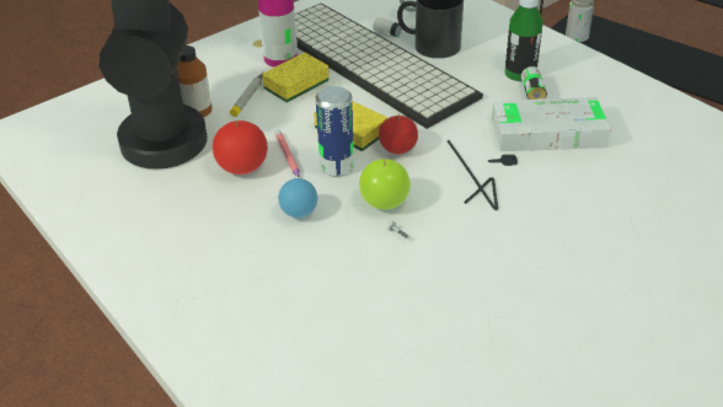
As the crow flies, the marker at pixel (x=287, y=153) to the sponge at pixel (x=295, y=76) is 0.19 meters.
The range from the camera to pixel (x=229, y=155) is 1.29 meters.
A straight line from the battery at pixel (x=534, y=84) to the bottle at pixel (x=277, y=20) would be 0.45 meters long.
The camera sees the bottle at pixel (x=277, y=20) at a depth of 1.50 meters.
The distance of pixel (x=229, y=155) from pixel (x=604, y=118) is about 0.58 meters.
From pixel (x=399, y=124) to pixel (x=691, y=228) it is 0.44 meters.
